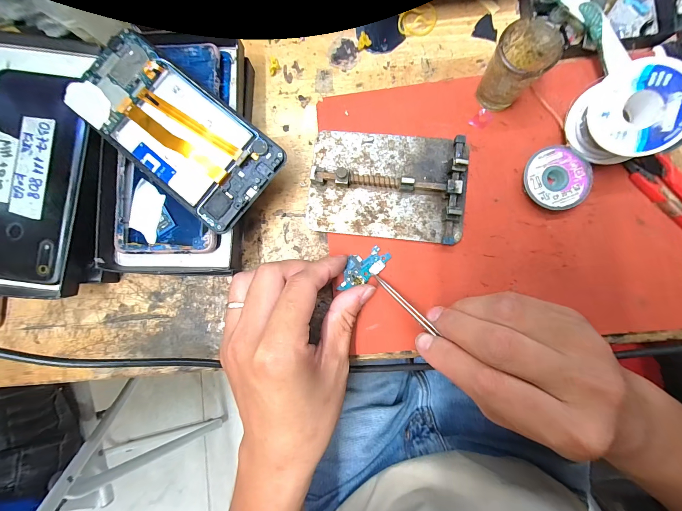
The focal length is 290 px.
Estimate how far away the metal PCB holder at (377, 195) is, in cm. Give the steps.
Edges: (308, 190), (466, 190)
Real size across the line of sight ≈ 11.7 cm
Size in the image = 466 - 308 = 158 px
Depth = focal length × real size / size in the image = 290 × 11.7 / 158 = 21.5 cm
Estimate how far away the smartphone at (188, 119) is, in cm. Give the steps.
Edges: (92, 64), (258, 197)
Real size across the line of sight ≈ 14.7 cm
Size in the image = √((258 - 92)² + (197 - 64)²) = 213 px
Depth = focal length × real size / size in the image = 290 × 14.7 / 213 = 20.0 cm
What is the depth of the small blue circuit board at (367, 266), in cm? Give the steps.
Edges: (337, 289), (390, 254)
Real size across the line of sight ≈ 4.9 cm
Size in the image = √((390 - 337)² + (289 - 254)²) = 64 px
Depth = focal length × real size / size in the image = 290 × 4.9 / 64 = 22.2 cm
